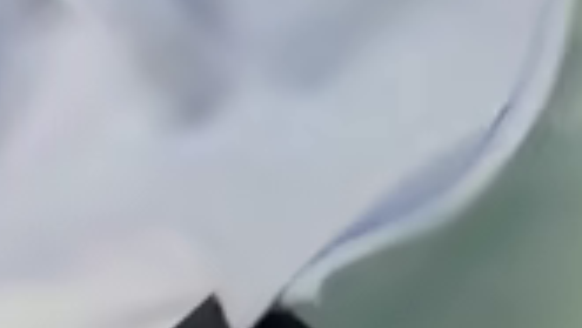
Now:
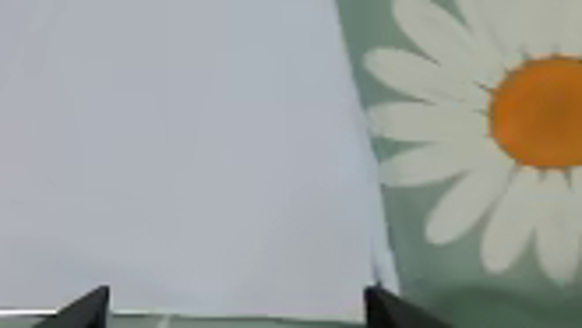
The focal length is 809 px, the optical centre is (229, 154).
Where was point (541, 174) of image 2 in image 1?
out of view
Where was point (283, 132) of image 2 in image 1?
out of view
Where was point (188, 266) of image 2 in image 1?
out of view
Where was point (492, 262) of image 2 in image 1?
out of view
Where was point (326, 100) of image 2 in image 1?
out of view
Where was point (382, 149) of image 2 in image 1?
out of view
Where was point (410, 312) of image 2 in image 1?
on the gripper
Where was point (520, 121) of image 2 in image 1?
out of view
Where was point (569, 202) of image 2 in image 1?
out of view
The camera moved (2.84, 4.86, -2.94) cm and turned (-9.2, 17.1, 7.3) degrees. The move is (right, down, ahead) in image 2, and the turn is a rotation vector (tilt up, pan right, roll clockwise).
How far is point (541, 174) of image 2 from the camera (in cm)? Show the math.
Match in image 1: out of view, so can't triangulate
Estimated depth ≈ 25.3 cm
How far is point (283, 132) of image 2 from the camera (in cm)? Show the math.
Match in image 1: out of view, so can't triangulate
Estimated depth ≈ 28.3 cm
